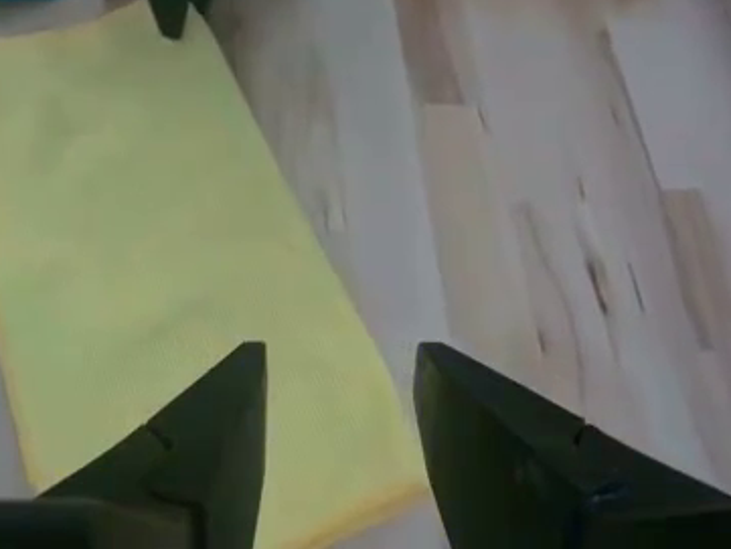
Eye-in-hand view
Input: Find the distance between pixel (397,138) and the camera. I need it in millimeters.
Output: 362 mm
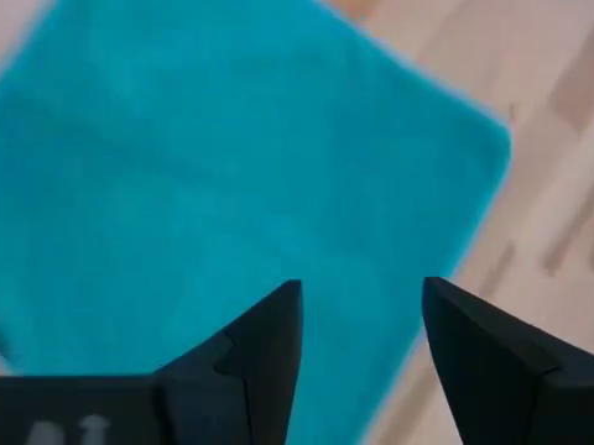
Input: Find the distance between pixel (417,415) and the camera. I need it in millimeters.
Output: 271 mm
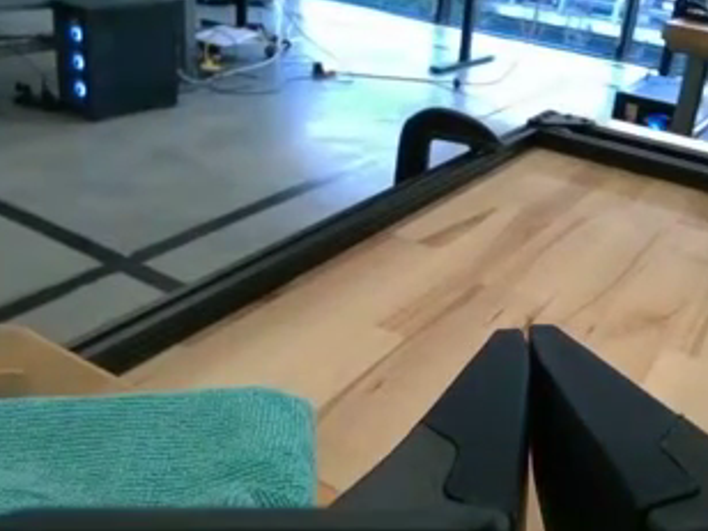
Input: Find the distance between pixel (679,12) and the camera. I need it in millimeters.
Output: 1675 mm
